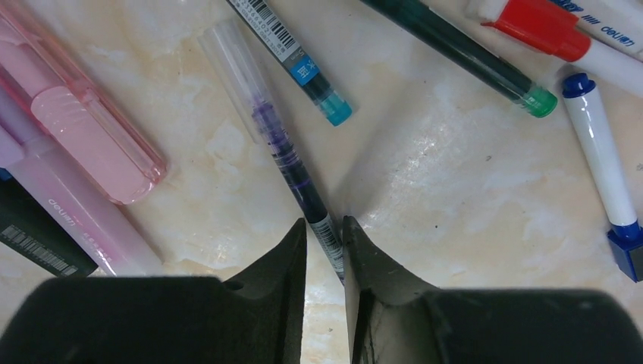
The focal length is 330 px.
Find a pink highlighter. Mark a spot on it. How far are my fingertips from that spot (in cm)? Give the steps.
Where the fingertips would meet: at (326, 224), depth ≈ 14.9 cm
Pink highlighter: at (54, 91), depth ≈ 11.5 cm
Ahead = object depth - fingertip depth = 11.5 - 14.9 = -3.4 cm
Right of the fingertips ≈ -9.6 cm
Down from the fingertips ≈ -5.1 cm
Total distance = √(ahead² + right² + down²) = √((-3.4)² + (-9.6)² + (-5.1)²) = 11.4 cm
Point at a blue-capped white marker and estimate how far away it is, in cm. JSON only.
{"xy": [583, 102], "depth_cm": 11.5}
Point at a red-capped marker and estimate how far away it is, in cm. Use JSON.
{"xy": [532, 20], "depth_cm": 10.1}
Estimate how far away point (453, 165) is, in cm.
13.7
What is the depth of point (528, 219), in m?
0.149
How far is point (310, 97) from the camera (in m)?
0.119
